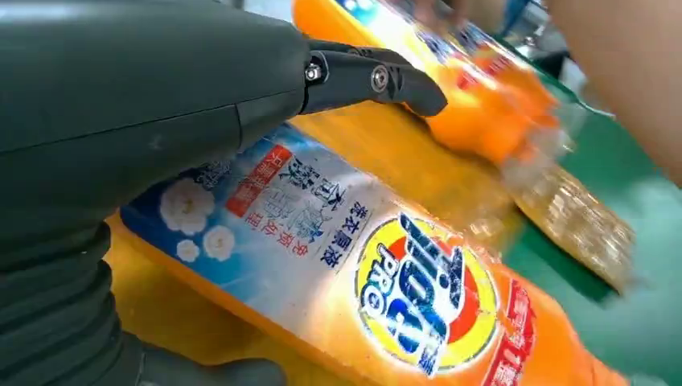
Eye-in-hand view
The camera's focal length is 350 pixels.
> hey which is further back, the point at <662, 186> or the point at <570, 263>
the point at <662, 186>
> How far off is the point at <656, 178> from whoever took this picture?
34.3 cm
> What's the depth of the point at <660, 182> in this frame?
34.1 cm
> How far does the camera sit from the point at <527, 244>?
23.9 cm
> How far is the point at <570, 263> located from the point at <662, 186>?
18.8 cm
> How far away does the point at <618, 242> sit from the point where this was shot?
26.4 cm
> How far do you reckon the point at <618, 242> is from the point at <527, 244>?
8.8 cm
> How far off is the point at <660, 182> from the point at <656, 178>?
0.5 cm
